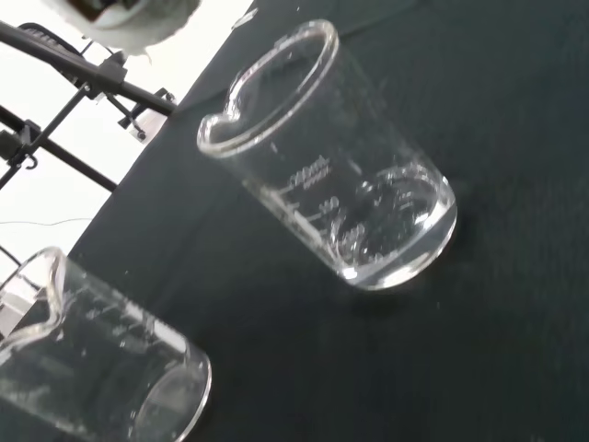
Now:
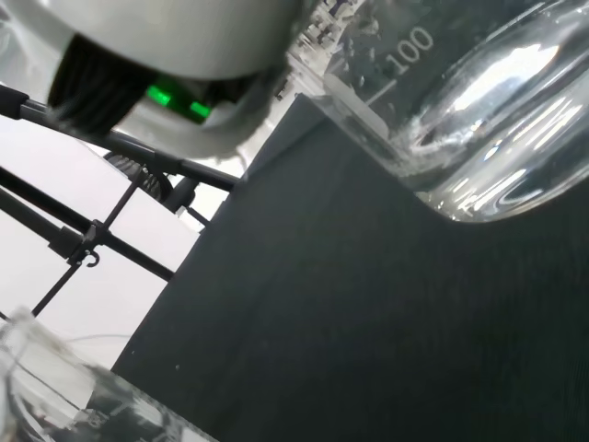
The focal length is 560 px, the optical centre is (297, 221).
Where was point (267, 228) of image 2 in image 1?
[202, 168]
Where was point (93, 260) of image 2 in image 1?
[31, 163]
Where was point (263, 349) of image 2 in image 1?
[198, 269]
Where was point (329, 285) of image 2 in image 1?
[249, 230]
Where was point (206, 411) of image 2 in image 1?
[154, 308]
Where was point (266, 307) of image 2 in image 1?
[201, 237]
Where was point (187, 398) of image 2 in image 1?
[136, 297]
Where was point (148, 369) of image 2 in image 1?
[98, 271]
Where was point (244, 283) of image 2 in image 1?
[182, 213]
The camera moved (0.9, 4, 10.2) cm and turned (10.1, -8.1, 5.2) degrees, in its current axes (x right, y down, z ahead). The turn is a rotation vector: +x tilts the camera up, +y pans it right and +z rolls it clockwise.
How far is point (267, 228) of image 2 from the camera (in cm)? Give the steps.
In image 1: (202, 168)
Lens distortion: small
Without the rotation = (202, 168) rotated by (-10.1, 8.1, -5.2) degrees = (282, 272)
Shift in y = 272 - 228 = 44 px
Pixels from centre = 272 - 221 = 51 px
Depth = (focal length * move down - pixels from centre * move ahead) / shift = (560 * 4 - 51 * 10.2) / 44 = (2240 - 520.2) / 44 = 1719.8 / 44 = 39.1 cm
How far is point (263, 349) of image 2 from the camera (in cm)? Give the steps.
In image 1: (198, 269)
Lens distortion: small
Without the rotation = (198, 269) rotated by (-10.1, 8.1, -5.2) degrees = (286, 375)
Shift in y = 375 - 349 = 26 px
Pixels from centre = 375 - 221 = 154 px
Depth = (focal length * move down - pixels from centre * move ahead) / shift = (560 * 4 - 154 * 10.2) / 26 = (2240 - 1570.8) / 26 = 669.2 / 26 = 25.7 cm
